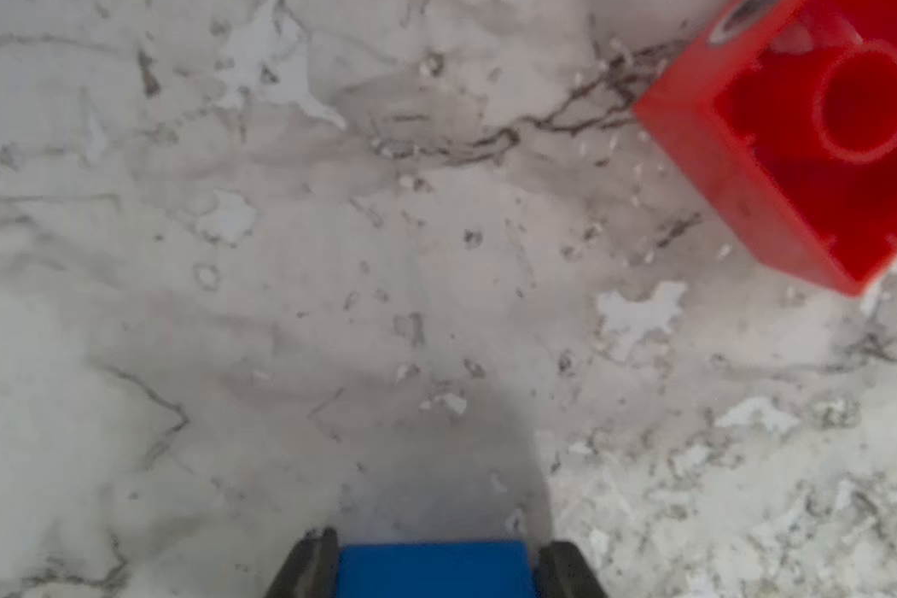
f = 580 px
1. If a hook dragged the red brick near x=841, y=90 horizontally until it reached the nearer side edge of the picture, would it move right or left?
Right.
2. Suppose the red brick near x=841, y=90 gets bumped leftward in the photo. Does that move it toward the centre?
Yes.
